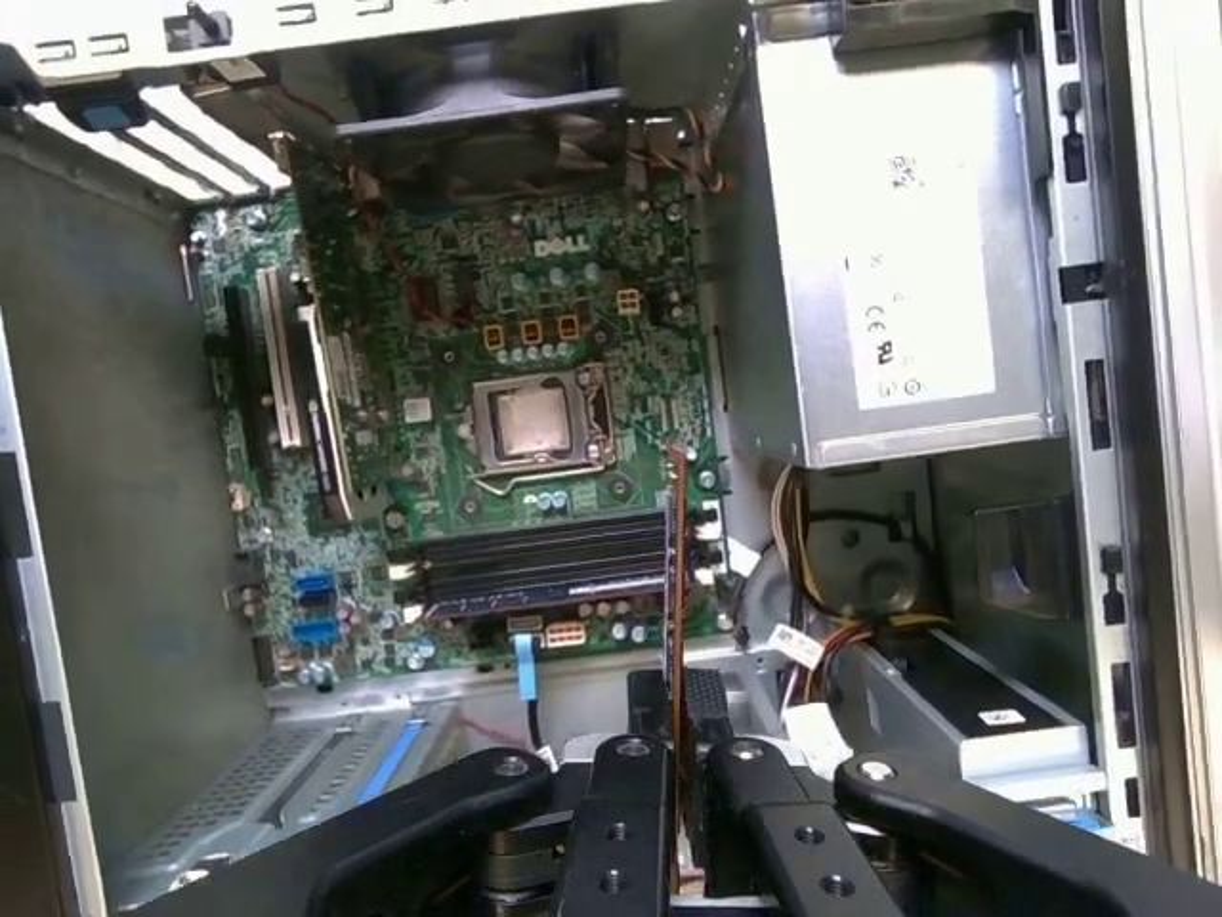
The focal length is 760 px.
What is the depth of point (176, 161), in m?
0.318
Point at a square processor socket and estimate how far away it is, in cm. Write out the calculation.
Pixel: (545, 421)
Edge pixels: (476, 427), (609, 414)
Apparent size = sqrt((609 - 476)**2 + (427 - 414)**2) = 134 px
Actual size ~ 6.6 cm
Depth = focal length * actual size / apparent size = 760 * 6.6 / 134 = 37.4 cm
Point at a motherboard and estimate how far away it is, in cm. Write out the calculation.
Pixel: (461, 390)
Edge pixels: (222, 426), (709, 371)
Apparent size = sqrt((709 - 222)**2 + (426 - 371)**2) = 490 px
Actual size ~ 24.6 cm
Depth = focal length * actual size / apparent size = 760 * 24.6 / 490 = 38.2 cm
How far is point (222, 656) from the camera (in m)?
0.355
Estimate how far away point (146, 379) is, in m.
0.328
